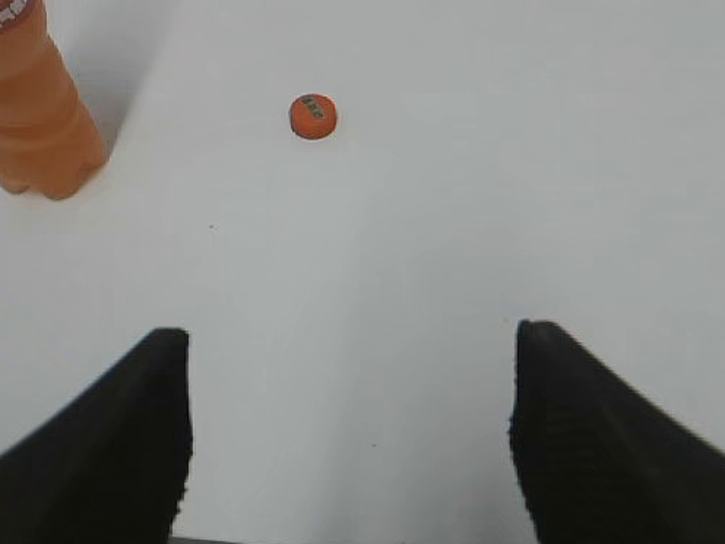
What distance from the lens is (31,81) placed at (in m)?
0.35

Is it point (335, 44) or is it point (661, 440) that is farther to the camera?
point (335, 44)

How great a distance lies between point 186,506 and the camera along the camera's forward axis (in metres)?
0.33

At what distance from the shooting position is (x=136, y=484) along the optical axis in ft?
0.31

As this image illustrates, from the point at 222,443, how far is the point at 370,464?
0.230 feet

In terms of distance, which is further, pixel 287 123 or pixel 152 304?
pixel 287 123

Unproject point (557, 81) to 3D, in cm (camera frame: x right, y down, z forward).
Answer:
(13.4, -13.1, 48.9)

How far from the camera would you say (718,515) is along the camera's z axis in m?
0.07

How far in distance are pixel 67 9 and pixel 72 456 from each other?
1.656ft

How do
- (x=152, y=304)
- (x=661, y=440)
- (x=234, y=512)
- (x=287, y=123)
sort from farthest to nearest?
(x=287, y=123) → (x=152, y=304) → (x=234, y=512) → (x=661, y=440)

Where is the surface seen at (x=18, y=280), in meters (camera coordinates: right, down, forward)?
(-0.183, 0.004, 0.386)

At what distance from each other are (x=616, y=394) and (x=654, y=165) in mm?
394

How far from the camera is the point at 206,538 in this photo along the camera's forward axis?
1.054 ft

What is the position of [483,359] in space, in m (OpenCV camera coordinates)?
(0.062, 0.045, 0.374)

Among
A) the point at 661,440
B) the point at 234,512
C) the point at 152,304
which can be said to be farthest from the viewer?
the point at 152,304

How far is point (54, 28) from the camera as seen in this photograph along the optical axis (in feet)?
1.62

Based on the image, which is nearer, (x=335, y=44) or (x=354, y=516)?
(x=354, y=516)

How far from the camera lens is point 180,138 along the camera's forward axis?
17.53 inches

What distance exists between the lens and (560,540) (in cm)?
10.3

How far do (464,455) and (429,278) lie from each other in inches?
3.88

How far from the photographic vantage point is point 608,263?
40.9cm

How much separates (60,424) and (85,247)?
33.3 centimetres

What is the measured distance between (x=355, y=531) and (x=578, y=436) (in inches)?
9.94
